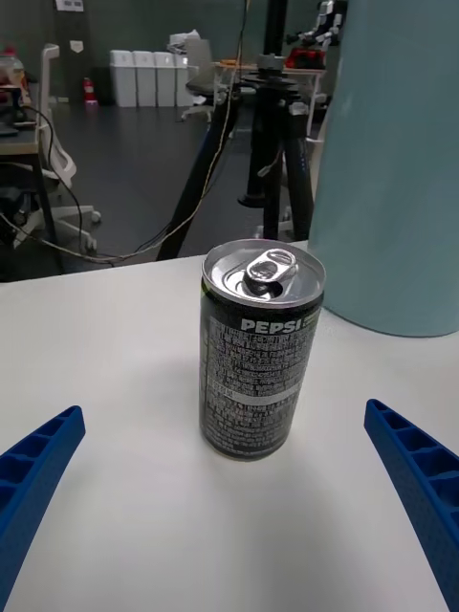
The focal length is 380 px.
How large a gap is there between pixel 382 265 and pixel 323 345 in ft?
0.230

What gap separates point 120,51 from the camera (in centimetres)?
539.9

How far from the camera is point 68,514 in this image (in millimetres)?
168

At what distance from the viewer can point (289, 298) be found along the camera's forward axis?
143mm

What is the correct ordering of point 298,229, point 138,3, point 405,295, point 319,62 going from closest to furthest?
point 405,295 < point 298,229 < point 319,62 < point 138,3

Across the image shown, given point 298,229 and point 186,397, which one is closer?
point 186,397

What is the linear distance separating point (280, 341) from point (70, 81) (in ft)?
21.751

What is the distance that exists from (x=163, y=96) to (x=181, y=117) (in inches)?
27.41

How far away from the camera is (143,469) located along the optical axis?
0.618ft

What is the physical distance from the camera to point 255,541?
162 millimetres

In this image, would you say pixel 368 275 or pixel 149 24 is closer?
pixel 368 275

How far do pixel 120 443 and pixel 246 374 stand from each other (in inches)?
3.55

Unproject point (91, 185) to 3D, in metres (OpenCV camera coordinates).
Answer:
(-1.071, -0.965, 2.930)

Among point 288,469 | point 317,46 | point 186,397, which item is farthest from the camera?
point 317,46

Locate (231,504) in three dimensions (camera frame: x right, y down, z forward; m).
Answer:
(0.002, 0.092, 0.175)

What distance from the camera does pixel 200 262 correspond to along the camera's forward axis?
0.362 meters

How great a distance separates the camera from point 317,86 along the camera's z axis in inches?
180.74

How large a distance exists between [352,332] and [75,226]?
2.152m

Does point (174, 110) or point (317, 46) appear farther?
point (174, 110)

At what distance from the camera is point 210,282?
149mm

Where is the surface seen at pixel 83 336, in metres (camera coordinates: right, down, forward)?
(-0.105, 0.020, 0.272)

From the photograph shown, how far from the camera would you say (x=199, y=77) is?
15.510ft

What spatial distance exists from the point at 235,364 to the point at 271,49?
64.9 centimetres
